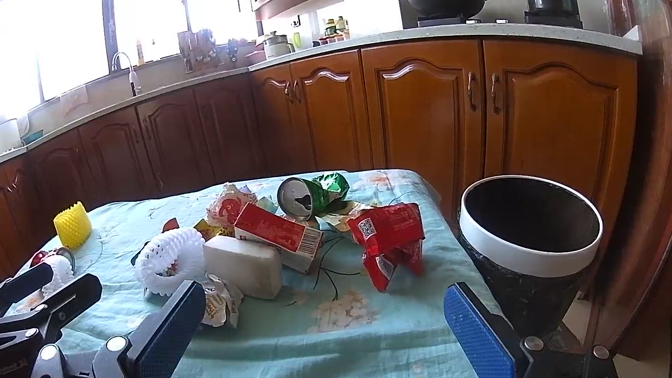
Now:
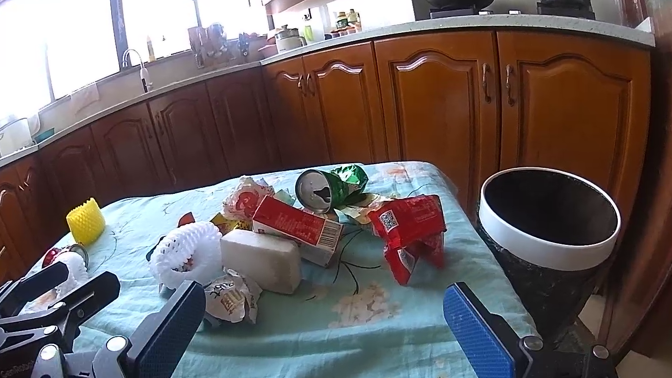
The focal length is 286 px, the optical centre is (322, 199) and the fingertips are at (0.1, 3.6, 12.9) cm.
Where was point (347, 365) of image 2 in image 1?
[325, 369]
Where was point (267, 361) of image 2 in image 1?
[248, 365]
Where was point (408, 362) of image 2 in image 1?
[386, 367]
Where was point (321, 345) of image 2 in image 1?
[300, 350]
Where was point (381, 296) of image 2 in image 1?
[359, 302]
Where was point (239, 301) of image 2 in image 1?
[220, 306]
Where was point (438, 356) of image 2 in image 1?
[415, 361]
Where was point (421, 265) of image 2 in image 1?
[400, 272]
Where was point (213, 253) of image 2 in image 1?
[196, 258]
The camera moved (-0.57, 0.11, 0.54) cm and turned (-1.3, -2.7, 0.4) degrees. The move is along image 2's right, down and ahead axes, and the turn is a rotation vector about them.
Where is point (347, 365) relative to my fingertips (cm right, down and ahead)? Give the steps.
In image 1: (325, 369)
Lens distortion: too large to triangulate
Depth by eye ≈ 17.2 cm
Right of the camera ≈ 1.7 cm
Down from the camera ≈ 11.4 cm
Offset = (right, down, depth) − fingertips = (1.7, 11.4, 17.2) − (0.1, 3.6, 12.9) = (1.6, 7.8, 4.3) cm
Is that point where the fingertips would close? no
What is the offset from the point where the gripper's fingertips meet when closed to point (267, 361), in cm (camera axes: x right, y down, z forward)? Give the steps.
In image 1: (248, 365)
Lens distortion: too large to triangulate
Depth by eye ≈ 18.4 cm
Right of the camera ≈ -4.0 cm
Down from the camera ≈ 12.0 cm
Offset = (right, down, depth) − fingertips = (-4.0, 12.0, 18.4) − (0.1, 3.6, 12.9) = (-4.1, 8.4, 5.5) cm
Is that point where the fingertips would close? no
